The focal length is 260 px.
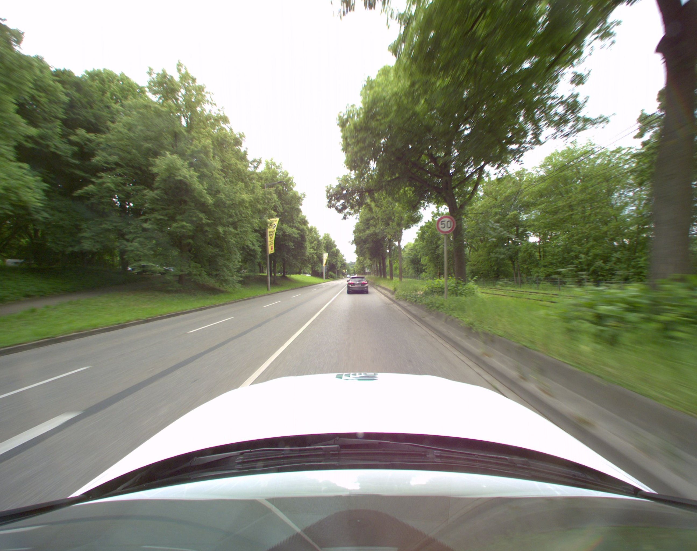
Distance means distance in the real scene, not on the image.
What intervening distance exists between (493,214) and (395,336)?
28.4 m

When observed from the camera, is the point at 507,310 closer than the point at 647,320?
No

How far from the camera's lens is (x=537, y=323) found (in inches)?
171

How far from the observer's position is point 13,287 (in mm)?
12855

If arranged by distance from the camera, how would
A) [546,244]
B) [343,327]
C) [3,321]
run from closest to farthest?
[343,327] < [3,321] < [546,244]

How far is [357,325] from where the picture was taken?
309 inches

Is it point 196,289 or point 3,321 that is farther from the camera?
point 196,289

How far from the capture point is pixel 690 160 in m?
3.69

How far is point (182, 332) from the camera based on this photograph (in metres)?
7.43

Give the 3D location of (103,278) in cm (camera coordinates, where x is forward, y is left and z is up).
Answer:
(2006, 1920, -37)

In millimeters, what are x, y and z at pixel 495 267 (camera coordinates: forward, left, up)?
(32912, -17925, 859)

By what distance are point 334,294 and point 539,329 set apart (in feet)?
58.1

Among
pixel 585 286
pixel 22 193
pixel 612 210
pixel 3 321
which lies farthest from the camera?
pixel 612 210

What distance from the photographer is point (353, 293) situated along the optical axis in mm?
21209

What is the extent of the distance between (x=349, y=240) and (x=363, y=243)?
8059 millimetres

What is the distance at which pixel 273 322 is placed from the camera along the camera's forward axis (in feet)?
28.0

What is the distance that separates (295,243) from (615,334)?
1342 inches

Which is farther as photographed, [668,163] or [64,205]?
[64,205]

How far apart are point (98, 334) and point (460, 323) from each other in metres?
10.4

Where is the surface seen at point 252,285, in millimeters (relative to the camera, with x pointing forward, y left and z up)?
(30151, 11671, -1330)

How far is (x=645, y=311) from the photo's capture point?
3554 mm

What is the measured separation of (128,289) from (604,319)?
23214 millimetres

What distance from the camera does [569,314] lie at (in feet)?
14.3
